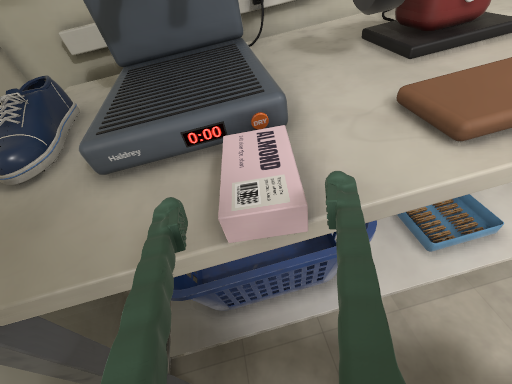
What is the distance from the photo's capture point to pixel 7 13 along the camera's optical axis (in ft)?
1.841

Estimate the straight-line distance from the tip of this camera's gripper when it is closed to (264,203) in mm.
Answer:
23

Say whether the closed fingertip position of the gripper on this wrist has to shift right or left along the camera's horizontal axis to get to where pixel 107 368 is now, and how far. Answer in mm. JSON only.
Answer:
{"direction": "left", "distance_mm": 37}

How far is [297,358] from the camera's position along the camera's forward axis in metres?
0.885

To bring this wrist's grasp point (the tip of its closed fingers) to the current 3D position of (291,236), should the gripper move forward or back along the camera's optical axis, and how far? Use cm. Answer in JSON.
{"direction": "forward", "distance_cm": 5.4}

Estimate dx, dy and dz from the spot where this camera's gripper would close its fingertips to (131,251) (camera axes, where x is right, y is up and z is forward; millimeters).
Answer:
(-114, -49, 54)

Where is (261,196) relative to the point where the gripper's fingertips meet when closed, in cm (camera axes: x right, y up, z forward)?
(0.6, 0.2, 2.7)

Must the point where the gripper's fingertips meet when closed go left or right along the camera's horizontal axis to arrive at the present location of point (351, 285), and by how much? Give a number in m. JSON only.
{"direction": "right", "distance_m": 0.031}

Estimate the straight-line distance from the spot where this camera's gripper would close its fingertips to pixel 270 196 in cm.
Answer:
2.8

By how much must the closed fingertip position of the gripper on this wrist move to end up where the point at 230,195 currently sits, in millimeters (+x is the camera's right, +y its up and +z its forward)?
(-20, 3, 34)

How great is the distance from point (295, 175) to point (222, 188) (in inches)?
2.52

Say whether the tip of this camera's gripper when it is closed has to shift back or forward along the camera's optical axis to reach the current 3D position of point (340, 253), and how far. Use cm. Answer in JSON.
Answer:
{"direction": "back", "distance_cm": 8.0}

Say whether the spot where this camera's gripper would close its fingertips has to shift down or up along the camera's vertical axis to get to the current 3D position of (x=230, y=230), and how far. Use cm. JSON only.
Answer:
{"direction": "down", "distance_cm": 2.6}

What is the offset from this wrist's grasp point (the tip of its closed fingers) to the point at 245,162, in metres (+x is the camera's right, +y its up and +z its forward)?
(-0.009, 0.034, 0.062)

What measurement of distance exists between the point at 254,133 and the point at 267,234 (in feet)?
0.382

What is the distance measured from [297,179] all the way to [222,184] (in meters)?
0.066

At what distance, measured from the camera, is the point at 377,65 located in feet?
1.379

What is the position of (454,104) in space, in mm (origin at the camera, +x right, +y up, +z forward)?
(212, 93, 263)

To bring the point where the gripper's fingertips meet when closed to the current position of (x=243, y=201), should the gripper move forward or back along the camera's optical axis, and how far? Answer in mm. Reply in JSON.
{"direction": "forward", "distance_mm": 26}

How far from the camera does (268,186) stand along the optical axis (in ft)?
0.680
